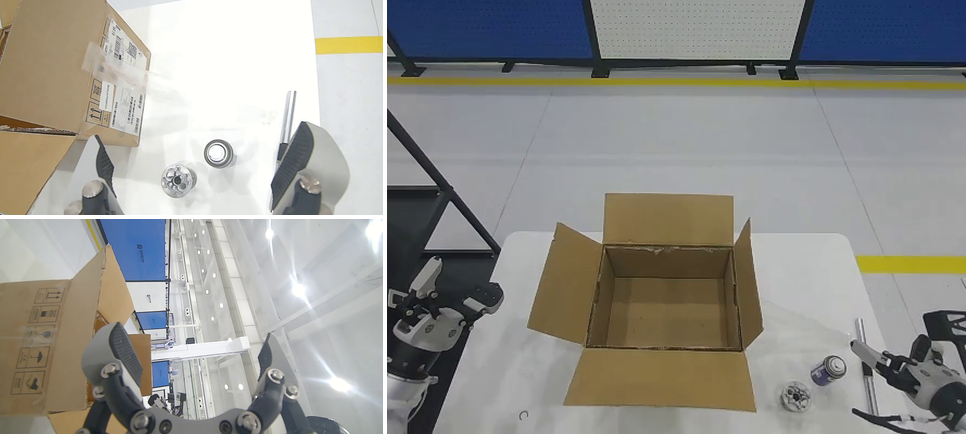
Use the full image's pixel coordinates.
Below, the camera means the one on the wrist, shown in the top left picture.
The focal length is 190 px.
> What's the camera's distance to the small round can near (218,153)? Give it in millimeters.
Maybe 274 millimeters.
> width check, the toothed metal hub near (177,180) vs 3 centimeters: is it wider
yes
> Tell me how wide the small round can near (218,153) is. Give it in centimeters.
My estimate is 4.2 centimeters.
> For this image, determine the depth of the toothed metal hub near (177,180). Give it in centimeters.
Approximately 33.1 centimeters.
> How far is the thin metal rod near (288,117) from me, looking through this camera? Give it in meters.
Roughly 0.360 meters from the viewpoint.
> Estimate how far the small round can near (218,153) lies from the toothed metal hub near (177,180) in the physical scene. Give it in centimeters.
My estimate is 10.4 centimeters.
